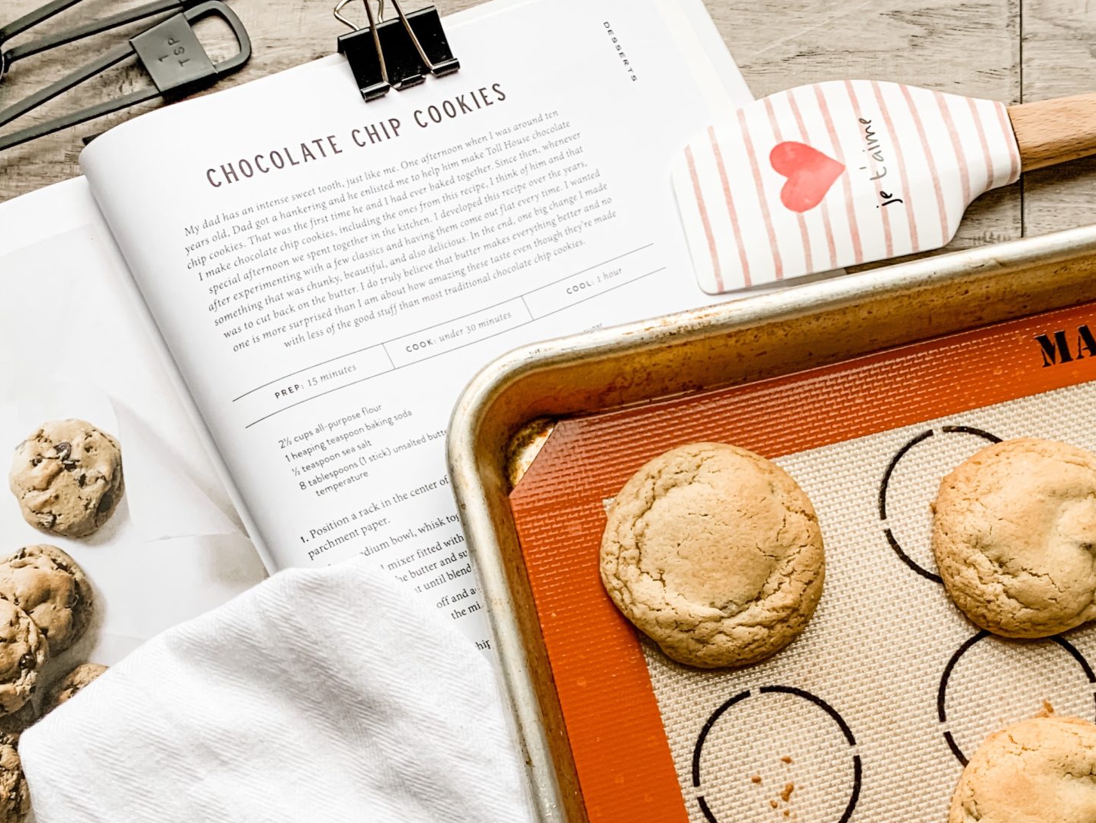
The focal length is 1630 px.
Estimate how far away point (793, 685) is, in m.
0.440
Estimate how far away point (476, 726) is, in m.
0.448
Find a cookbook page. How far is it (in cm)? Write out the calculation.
Pixel: (413, 250)
Opposite edges: (211, 429), (698, 1)
Size in pixels = sqrt((698 - 211)^2 + (429 - 1)^2) = 648 px
Real size: about 19.1 cm
Distance from the camera = focal length * real size / size in pixels = 1630 * 19.1 / 648 = 48.0 cm
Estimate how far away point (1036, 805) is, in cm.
42.2
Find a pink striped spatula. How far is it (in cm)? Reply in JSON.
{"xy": [974, 146], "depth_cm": 48.1}
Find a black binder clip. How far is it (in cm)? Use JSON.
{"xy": [391, 37], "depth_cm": 48.4}
